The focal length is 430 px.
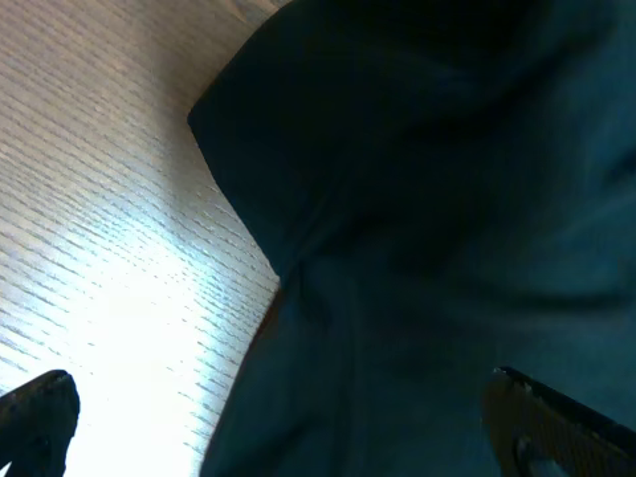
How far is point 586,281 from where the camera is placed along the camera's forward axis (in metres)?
0.222

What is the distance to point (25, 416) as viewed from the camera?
0.072m

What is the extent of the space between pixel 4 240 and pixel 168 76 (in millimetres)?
95

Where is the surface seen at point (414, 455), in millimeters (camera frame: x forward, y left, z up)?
(227, -49, -113)

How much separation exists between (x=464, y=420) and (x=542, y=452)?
16.0 centimetres

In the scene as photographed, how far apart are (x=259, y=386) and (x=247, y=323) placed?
0.105 feet

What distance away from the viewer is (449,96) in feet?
0.619

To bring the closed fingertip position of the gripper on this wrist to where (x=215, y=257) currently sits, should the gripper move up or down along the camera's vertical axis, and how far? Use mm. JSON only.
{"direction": "up", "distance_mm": 26}

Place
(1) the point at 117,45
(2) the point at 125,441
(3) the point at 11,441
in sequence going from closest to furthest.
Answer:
1. (3) the point at 11,441
2. (1) the point at 117,45
3. (2) the point at 125,441

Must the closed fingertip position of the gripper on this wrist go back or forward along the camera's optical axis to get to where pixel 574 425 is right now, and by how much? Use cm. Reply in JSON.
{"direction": "back", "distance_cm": 2.4}

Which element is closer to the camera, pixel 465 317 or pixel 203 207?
pixel 203 207

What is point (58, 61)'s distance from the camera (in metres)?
0.156

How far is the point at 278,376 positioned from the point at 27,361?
112 millimetres

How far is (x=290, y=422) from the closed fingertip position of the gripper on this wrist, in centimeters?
12.6

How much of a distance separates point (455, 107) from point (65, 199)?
168 mm

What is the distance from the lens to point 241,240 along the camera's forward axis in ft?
0.607

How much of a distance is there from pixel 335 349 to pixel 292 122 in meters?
0.105

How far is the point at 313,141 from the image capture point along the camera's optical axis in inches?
7.27

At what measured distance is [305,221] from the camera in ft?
0.622

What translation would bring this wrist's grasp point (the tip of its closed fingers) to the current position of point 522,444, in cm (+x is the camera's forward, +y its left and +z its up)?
(-0.9, -4.8, -0.6)

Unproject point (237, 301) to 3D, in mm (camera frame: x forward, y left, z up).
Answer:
(190, 36, -28)

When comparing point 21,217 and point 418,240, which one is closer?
point 21,217

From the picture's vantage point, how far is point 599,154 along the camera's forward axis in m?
0.209

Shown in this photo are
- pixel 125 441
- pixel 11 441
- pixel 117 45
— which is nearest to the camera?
pixel 11 441

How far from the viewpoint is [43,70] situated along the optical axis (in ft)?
0.509

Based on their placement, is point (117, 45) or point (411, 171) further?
point (411, 171)

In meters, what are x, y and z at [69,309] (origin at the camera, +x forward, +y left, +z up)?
(0.176, 0.107, -0.030)
